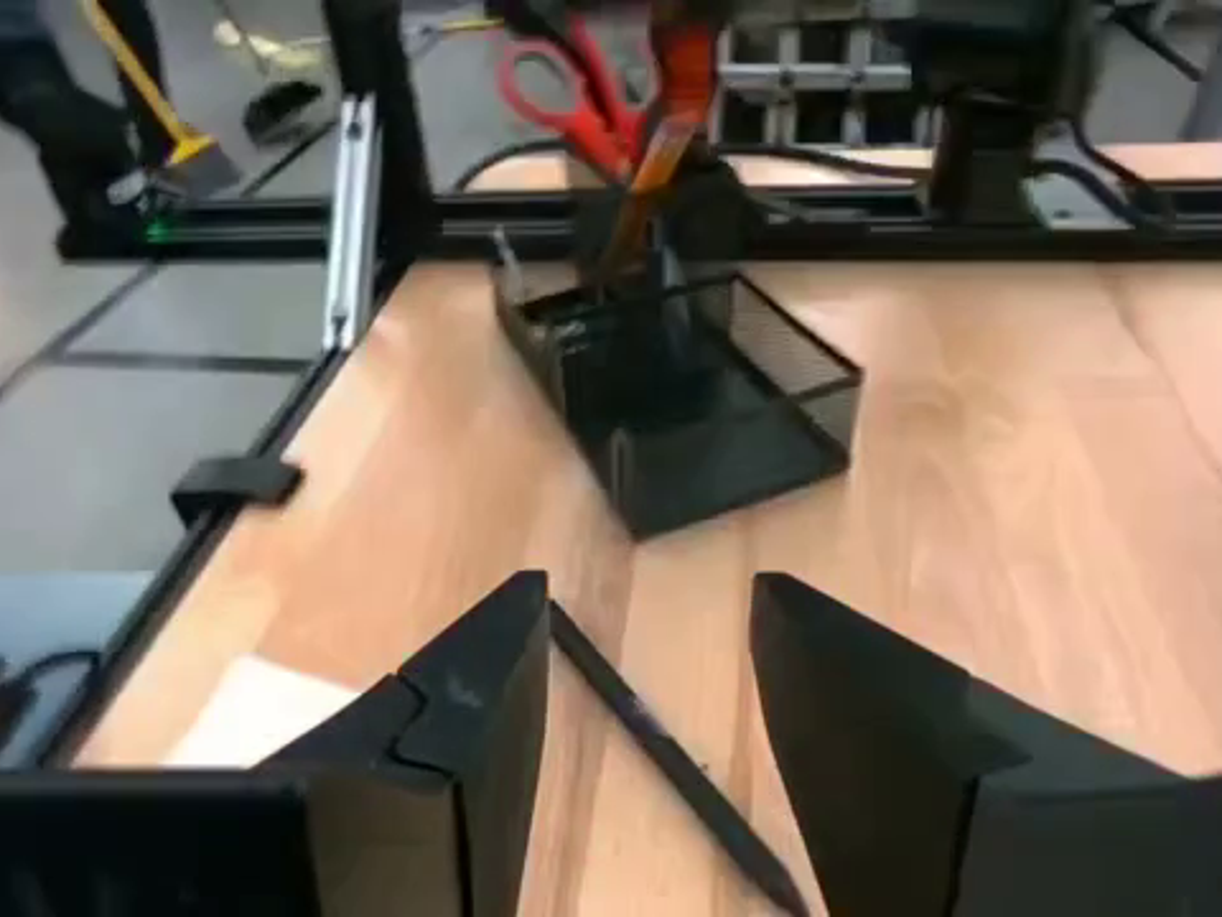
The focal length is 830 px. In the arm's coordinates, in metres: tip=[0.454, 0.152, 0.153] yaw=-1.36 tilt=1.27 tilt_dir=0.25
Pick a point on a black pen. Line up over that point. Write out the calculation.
Black pen: pixel (737, 839)
Spot straight below the gripper: below the image
Offset right in the image ≈ 0.020 m
Offset up in the image ≈ 0.049 m
Image right, in the arm's axes = (cos(yaw), sin(yaw)) = (cos(-1.36), sin(-1.36)) = (0.209, -0.978)
Image up, in the arm's axes = (-sin(yaw), cos(yaw)) = (0.978, 0.209)
Move = offset right * image right + offset up * image up = 0.020 * (0.209, -0.978) + 0.049 * (0.978, 0.209) = (0.052, -0.009) m
New position = tip + move = (0.454, 0.152) + (0.052, -0.009) = (0.506, 0.143) m
Length of the move = sqrt(0.052^2 + (-0.009)^2) = 0.053 m
Lined up already (within 0.02 m)? 0.053 >= 0.02, so no
